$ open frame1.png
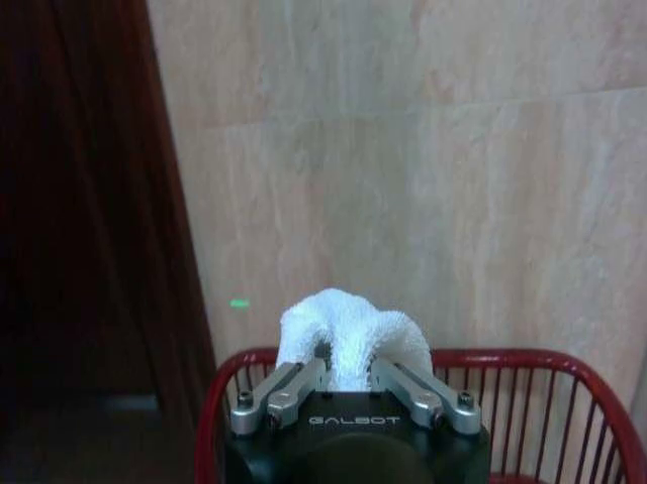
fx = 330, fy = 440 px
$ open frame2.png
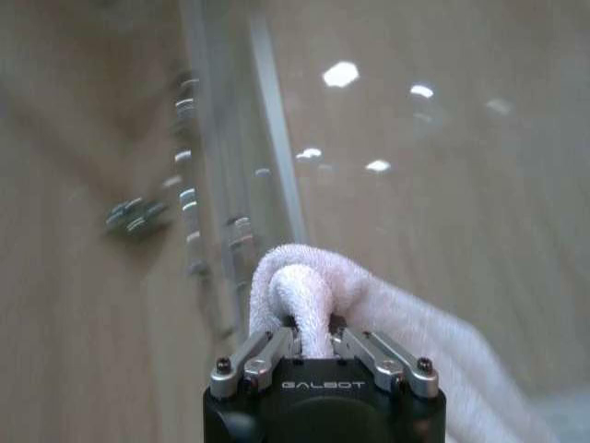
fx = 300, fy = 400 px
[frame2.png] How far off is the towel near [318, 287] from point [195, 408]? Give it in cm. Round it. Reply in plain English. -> distance from point [195, 408] to the towel near [318, 287] is roughly 129 centimetres
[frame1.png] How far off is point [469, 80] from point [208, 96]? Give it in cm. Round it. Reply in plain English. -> The distance of point [208, 96] from point [469, 80] is about 26 centimetres.
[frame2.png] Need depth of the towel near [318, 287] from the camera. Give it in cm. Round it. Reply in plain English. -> The towel near [318, 287] is at a depth of 19 centimetres.
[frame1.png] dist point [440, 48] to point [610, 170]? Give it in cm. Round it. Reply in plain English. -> The direct distance between point [440, 48] and point [610, 170] works out to 18 centimetres.
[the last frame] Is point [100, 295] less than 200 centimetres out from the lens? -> Yes
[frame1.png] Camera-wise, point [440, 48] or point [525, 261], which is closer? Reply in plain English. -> Of point [440, 48] and point [525, 261], the lower depth value goes to point [440, 48].
